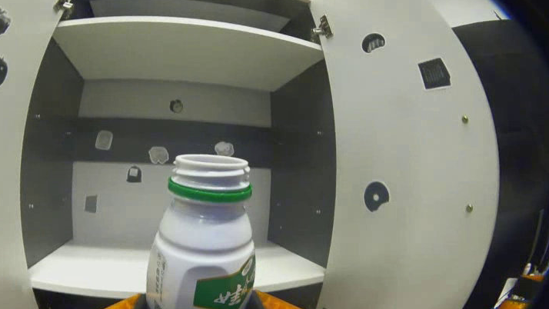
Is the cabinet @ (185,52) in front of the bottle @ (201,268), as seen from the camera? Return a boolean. False
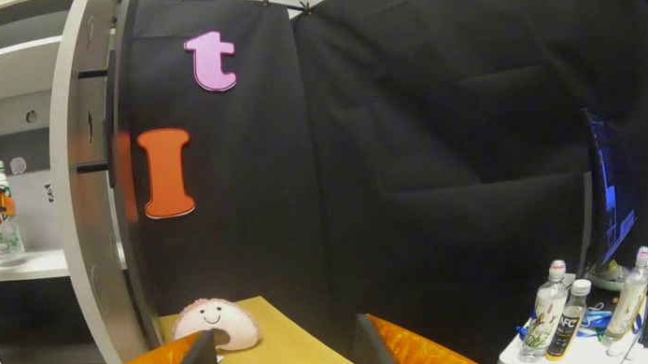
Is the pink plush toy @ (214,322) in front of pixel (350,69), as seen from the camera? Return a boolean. True
